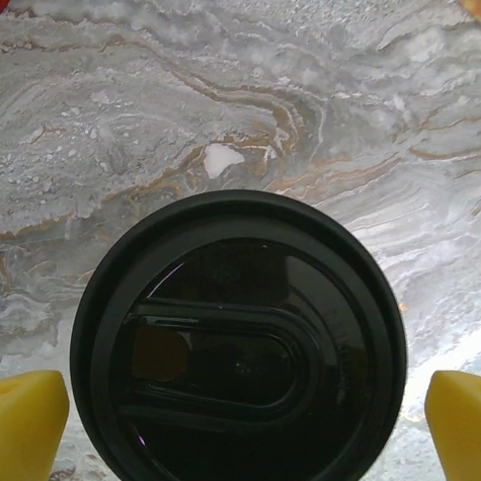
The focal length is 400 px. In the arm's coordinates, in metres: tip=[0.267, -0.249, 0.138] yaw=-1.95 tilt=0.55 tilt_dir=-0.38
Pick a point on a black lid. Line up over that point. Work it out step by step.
Black lid: at (238, 344)
Where the gripper would land: (245, 391)
Error right in the image ≈ -0.001 m
Error up in the image ≈ 0.011 m
Image right, in the arm's axes = (cos(yaw), sin(yaw)) = (cos(-1.95), sin(-1.95)) = (-0.370, -0.929)
Image up, in the arm's axes = (-sin(yaw), cos(yaw)) = (0.929, -0.370)
Move = error right × image right + error up × image up = -0.001 × (-0.370, -0.929) + 0.011 × (0.929, -0.370) = (0.011, -0.003) m
Goal = tip + move = (0.267, -0.249) + (0.011, -0.003) = (0.278, -0.252) m
Distance to move = √(0.011² + (-0.003)²) = 0.011 m
Lined up before moving (within 0.02 m)? 0.011 < 0.02, so yes
